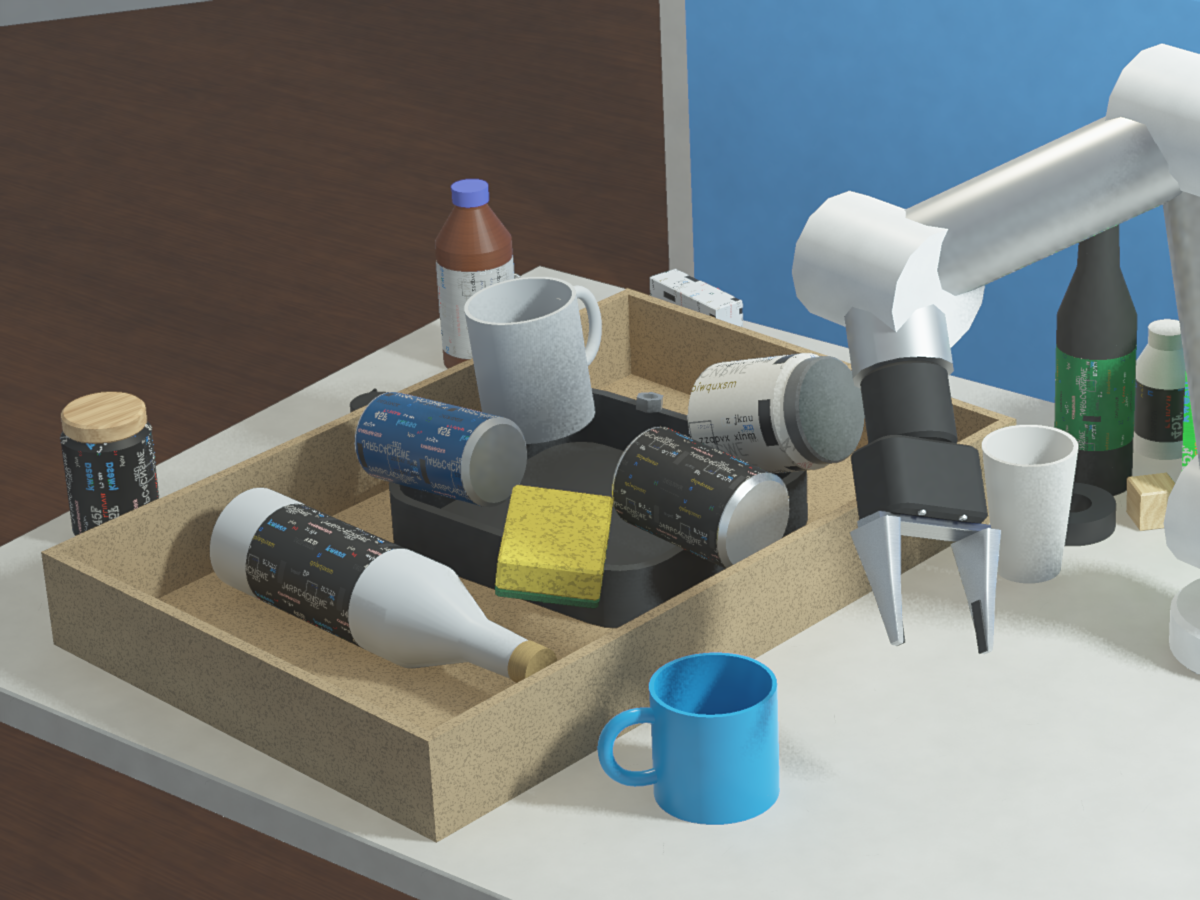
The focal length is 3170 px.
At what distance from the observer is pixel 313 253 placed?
4.61m

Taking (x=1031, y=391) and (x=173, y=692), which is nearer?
(x=173, y=692)

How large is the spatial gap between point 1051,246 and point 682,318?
0.61m

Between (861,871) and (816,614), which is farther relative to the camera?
(816,614)

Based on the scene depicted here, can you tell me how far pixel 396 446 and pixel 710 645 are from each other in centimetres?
30.0

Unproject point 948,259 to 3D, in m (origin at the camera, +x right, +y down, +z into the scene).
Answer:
(0.220, -0.120, 2.001)

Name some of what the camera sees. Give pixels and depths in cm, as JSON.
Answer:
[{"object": "can", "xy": [699, 497], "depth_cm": 220.2}, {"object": "bottle", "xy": [468, 262], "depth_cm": 261.1}]

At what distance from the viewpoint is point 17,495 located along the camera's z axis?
3.94 m

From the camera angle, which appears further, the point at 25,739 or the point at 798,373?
the point at 25,739

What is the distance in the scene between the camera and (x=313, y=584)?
221.8 cm

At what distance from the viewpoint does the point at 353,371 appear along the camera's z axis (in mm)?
2675

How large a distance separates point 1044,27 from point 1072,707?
80.2cm

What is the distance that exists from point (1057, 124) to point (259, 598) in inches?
34.91

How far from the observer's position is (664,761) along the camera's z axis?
2.02 metres

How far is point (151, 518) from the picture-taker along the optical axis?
7.525ft

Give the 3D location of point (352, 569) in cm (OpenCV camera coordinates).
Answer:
(-17.2, 8.3, 220.1)

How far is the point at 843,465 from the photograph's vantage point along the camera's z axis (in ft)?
8.09

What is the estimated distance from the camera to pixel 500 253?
2.62 m
